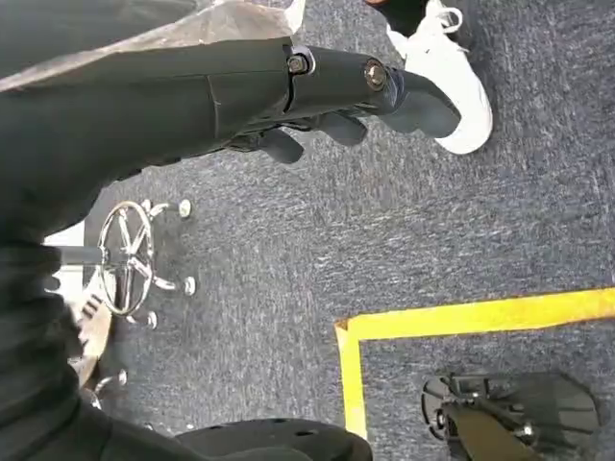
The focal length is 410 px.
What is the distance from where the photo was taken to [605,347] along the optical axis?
17.87 inches

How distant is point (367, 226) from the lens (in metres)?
0.70

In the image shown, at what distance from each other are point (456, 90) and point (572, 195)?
0.21 metres

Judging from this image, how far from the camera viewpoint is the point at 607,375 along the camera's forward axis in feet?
1.48

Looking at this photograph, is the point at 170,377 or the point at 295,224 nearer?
the point at 295,224

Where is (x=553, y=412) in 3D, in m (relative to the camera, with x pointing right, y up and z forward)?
(0.301, -0.223, 0.473)

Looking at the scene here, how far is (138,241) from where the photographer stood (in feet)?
3.73

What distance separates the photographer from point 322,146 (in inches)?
31.16

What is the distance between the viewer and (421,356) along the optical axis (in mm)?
614

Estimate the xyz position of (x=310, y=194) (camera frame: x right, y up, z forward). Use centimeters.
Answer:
(0.8, 6.9, 80.1)

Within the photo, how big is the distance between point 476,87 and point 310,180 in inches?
13.82

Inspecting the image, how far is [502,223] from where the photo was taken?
21.60 inches

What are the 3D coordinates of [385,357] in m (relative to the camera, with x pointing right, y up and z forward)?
(0.128, -0.207, 0.658)

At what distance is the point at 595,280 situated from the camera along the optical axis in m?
0.47

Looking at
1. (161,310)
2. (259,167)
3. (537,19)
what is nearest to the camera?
(537,19)

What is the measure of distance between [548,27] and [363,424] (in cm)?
66.2

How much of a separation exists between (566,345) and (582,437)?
0.11 metres

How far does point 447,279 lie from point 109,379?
1.12 m

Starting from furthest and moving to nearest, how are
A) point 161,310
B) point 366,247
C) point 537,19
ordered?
point 161,310
point 366,247
point 537,19

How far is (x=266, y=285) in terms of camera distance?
866mm

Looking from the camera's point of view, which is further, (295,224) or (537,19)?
(295,224)

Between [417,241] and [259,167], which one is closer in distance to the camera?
[417,241]

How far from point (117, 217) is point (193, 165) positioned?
30.8cm
